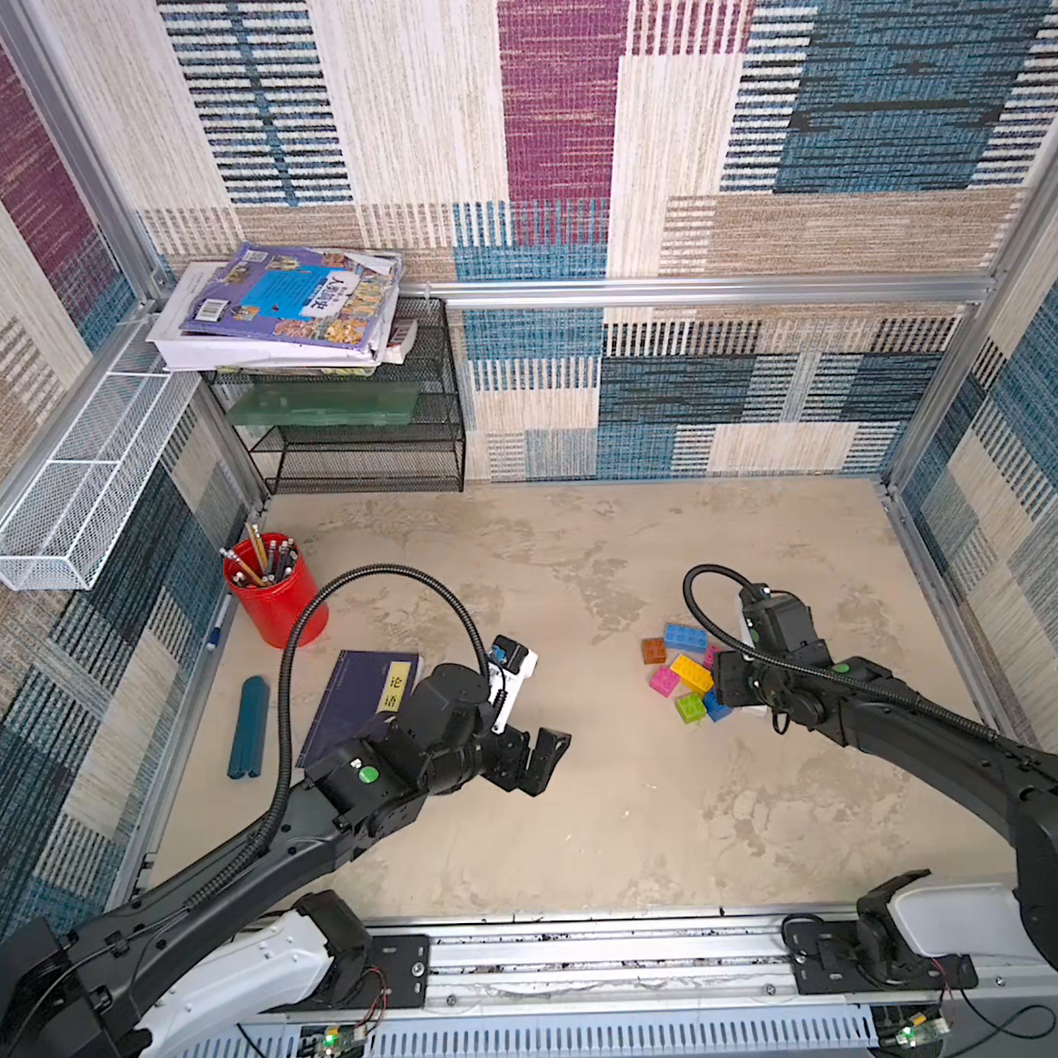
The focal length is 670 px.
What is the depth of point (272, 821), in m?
0.501
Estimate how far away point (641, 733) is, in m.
0.931
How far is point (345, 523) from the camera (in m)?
1.189
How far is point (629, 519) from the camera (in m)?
1.191
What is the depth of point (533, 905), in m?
0.799
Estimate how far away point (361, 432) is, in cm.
117.0
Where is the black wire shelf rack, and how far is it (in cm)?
(399, 422), 96.2 cm
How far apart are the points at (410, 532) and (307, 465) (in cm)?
23.1
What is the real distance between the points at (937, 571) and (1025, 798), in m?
0.787
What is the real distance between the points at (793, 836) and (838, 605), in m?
0.382
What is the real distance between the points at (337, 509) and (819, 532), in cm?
85.5
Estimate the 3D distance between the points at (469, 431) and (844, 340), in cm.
63.1
